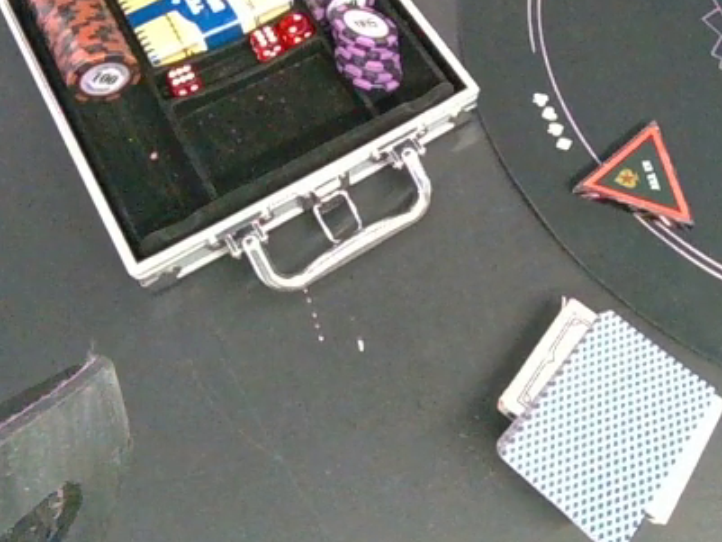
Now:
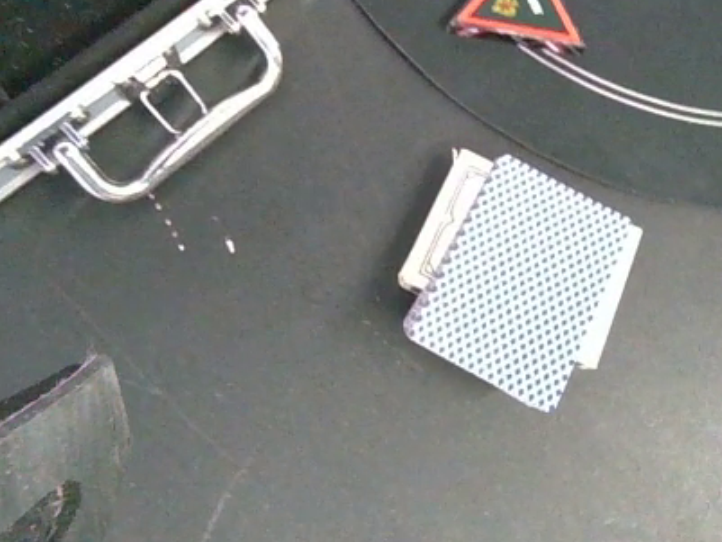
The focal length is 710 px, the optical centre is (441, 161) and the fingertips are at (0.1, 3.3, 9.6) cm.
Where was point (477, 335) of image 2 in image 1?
[560, 467]
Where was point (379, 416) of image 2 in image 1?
[460, 525]
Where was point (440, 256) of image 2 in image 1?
[538, 389]
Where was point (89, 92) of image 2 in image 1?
[277, 198]
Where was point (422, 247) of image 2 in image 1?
[523, 378]
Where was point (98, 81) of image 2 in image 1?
[286, 191]
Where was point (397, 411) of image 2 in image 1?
[477, 523]
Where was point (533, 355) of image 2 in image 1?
[609, 497]
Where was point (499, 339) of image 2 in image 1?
[580, 475]
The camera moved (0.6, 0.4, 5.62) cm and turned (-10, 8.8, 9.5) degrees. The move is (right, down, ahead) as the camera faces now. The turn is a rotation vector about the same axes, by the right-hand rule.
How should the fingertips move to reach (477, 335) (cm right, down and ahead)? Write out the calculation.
Same point in image 1: (560, 467)
Lens distortion: small, but the shift is too small to rely on once the turn is undone
Estimated depth ~ 27.3 cm
Right of the camera = (x - centre x) * depth / focal length = (477 - 441) * 27.3 / 710 = 1.4 cm
Down from the camera = (y - centre y) * depth / focal length = (335 - 161) * 27.3 / 710 = 6.7 cm
Offset = (right, down, depth) - fingertips = (1.4, 6.7, 27.3) - (0.1, 3.3, 9.6) = (1.3, 3.4, 17.7) cm
Between the fingers? no
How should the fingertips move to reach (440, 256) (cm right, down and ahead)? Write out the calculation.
Same point in image 1: (538, 389)
Lens distortion: small, but the shift is too small to rely on once the turn is undone
Estimated depth ~ 29.7 cm
Right of the camera = (x - centre x) * depth / focal length = (440 - 441) * 29.7 / 710 = 0.0 cm
Down from the camera = (y - centre y) * depth / focal length = (256 - 161) * 29.7 / 710 = 4.0 cm
Offset = (right, down, depth) - fingertips = (0.0, 4.0, 29.7) - (0.1, 3.3, 9.6) = (-0.1, 0.7, 20.1) cm
Between the fingers? no
